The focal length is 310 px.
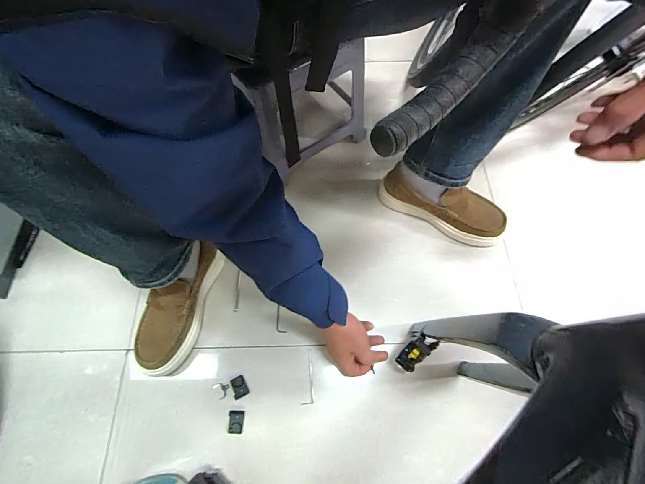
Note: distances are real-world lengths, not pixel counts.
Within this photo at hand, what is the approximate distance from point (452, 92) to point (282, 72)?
0.278m

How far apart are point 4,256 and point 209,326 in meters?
0.425

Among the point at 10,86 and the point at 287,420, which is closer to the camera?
the point at 10,86

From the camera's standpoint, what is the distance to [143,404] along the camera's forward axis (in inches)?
22.02

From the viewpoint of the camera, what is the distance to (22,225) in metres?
0.649

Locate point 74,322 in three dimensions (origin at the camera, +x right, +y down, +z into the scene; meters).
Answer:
(-0.486, 0.159, 0.613)

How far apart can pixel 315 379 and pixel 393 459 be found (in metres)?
0.178

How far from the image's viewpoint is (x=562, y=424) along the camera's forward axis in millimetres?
184

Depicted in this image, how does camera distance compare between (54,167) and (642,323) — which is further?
(54,167)

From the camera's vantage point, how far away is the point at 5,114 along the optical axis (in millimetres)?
210

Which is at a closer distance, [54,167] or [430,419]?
[54,167]

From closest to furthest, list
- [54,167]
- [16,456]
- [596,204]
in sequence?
1. [54,167]
2. [16,456]
3. [596,204]

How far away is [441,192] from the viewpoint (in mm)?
612

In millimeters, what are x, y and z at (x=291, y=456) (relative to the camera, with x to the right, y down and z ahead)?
(-52, 358, 522)

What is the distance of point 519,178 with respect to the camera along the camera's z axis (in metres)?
1.410

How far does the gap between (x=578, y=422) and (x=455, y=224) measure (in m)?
0.500

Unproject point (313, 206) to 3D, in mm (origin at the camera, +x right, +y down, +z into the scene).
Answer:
(-20, -80, 699)

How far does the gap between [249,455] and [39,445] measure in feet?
1.166

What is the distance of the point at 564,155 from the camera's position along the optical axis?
1293 millimetres

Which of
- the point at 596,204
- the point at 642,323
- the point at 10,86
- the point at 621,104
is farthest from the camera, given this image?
the point at 596,204

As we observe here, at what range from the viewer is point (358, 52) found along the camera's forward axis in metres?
0.589

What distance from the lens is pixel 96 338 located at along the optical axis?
60.3 cm

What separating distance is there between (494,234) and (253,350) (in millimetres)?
525
